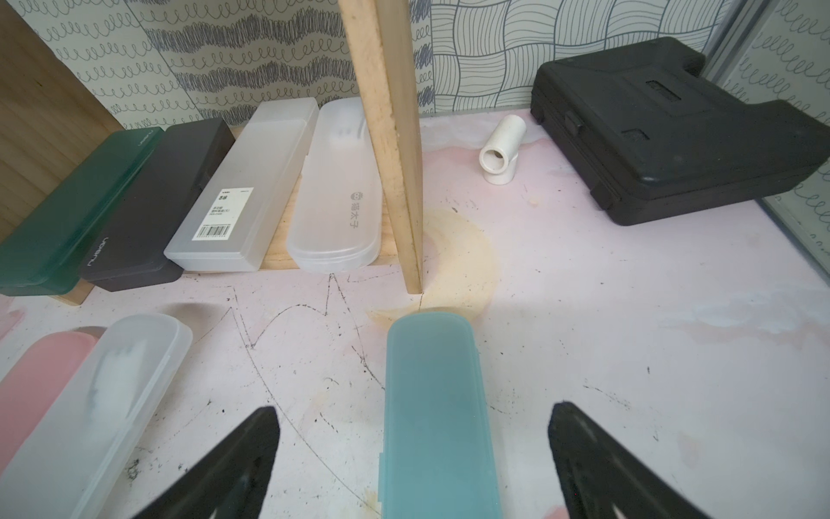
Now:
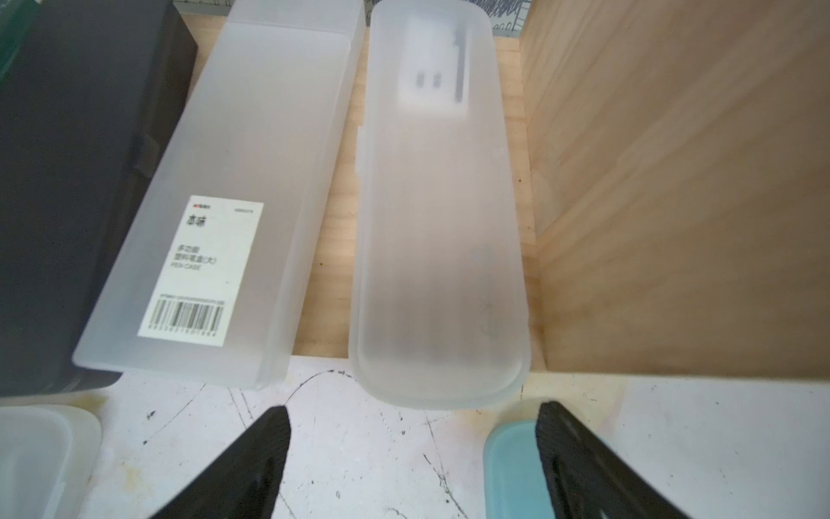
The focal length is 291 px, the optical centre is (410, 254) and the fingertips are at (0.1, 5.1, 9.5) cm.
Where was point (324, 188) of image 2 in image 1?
[287, 184]
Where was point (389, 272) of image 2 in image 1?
[308, 208]
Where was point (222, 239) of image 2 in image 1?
[233, 202]
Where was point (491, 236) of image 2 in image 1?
[363, 188]
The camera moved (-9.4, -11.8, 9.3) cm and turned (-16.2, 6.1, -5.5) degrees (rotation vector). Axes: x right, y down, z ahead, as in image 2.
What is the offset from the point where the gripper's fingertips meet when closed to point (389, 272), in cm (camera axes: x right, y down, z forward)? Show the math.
In image 1: (308, 208)
Lens distortion: small
Without the rotation = (308, 208) rotated by (16.2, -6.1, 5.5) degrees = (269, 99)
Parallax in y = 99 - 272 = -173 px
Pixels from centre = 99 - 254 = -155 px
Depth = (focal length · move down - pixels from centre · move ahead) / parallax = (291 · (-11.8) - (-155) · 9.3) / (-173) = (-3433.8 - (-1441.5)) / (-173) = -1992.3 / (-173) = 11.5 cm
Right of the camera = (x - centre x) · depth / focal length = (389 - 410) · 11.5 / 291 = -0.8 cm
Down from the camera = (y - centre y) · depth / focal length = (272 - 254) · 11.5 / 291 = 0.7 cm
Offset = (right, down, depth) - fingertips = (-0.8, 0.7, 11.5) - (0.1, 5.1, 9.5) = (-0.9, -4.4, 2.0) cm
Between the fingers? no
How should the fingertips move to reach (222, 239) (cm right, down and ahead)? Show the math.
In image 1: (233, 202)
Lens distortion: small
Without the rotation = (233, 202) rotated by (16.2, -6.1, 5.5) degrees = (175, 79)
Parallax in y = 79 - 239 = -160 px
Pixels from centre = 79 - 254 = -175 px
Depth = (focal length · move down - pixels from centre · move ahead) / parallax = (291 · (-11.8) - (-175) · 9.3) / (-160) = (-3433.8 - (-1627.5)) / (-160) = -1806.3 / (-160) = 11.3 cm
Right of the camera = (x - centre x) · depth / focal length = (222 - 410) · 11.3 / 291 = -7.3 cm
Down from the camera = (y - centre y) · depth / focal length = (239 - 254) · 11.3 / 291 = -0.6 cm
Offset = (right, down, depth) - fingertips = (-7.3, -0.6, 11.3) - (0.1, 5.1, 9.5) = (-7.4, -5.7, 1.8) cm
Between the fingers? no
